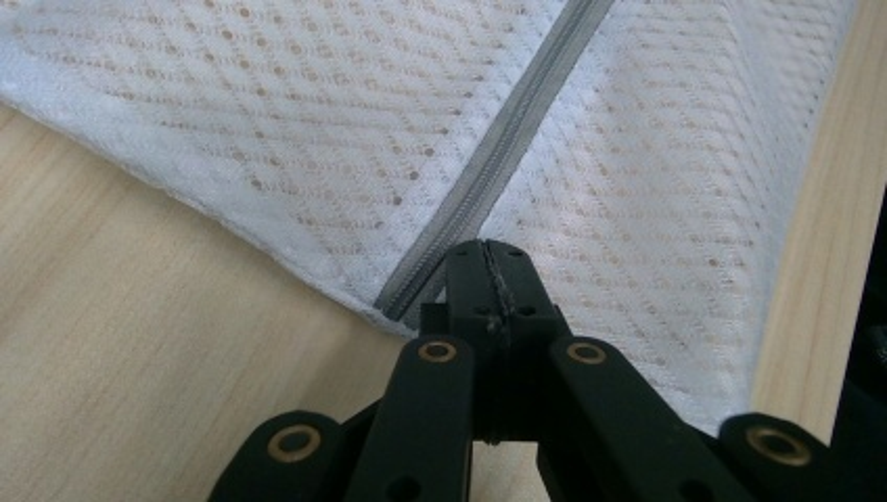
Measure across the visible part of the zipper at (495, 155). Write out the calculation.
Physical size ~ 1.2 cm
Endpoints: (479, 145), (516, 169)
Size in the image = sqrt((516 - 479)**2 + (169 - 145)**2) = 44 px
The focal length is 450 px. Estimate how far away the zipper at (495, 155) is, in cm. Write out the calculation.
Depth = focal length * physical size / size in the image = 450 * 1.2 / 44 = 12.3 cm
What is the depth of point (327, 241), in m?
0.111
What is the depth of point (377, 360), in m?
0.108
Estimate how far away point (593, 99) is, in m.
0.134
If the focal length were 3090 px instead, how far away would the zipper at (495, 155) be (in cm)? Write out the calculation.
Depth = focal length * physical size / size in the image = 3090 * 1.2 / 44 = 84.3 cm
